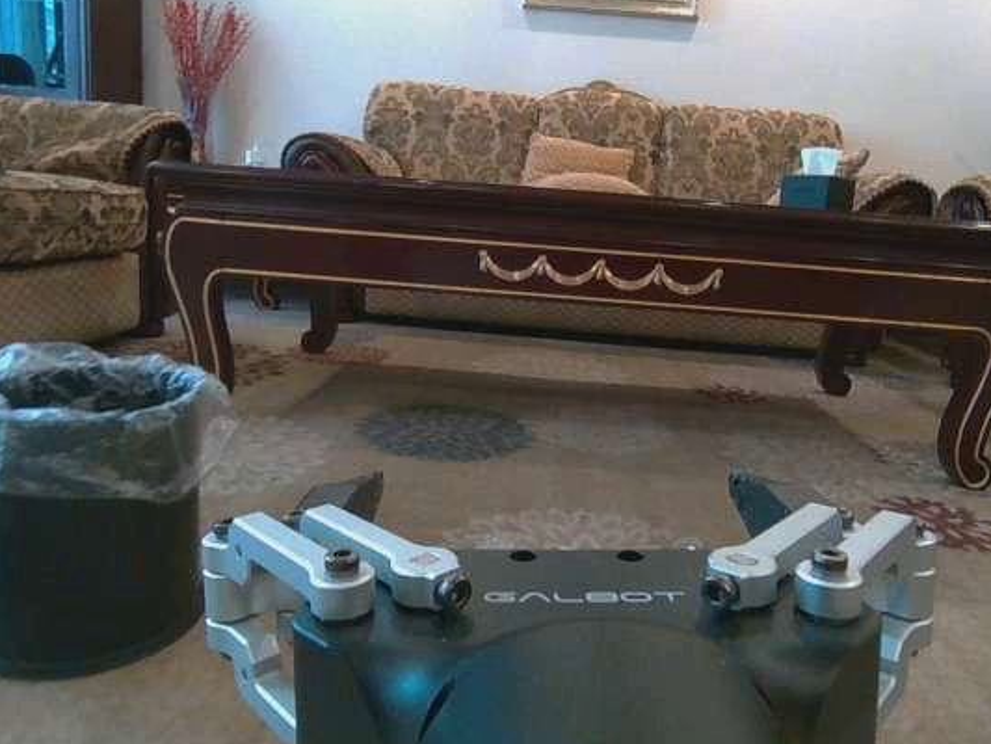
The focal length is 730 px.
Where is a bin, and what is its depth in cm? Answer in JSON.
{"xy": [82, 449], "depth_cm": 67.5}
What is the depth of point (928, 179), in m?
3.367
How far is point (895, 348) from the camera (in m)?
2.984
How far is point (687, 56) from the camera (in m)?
3.366
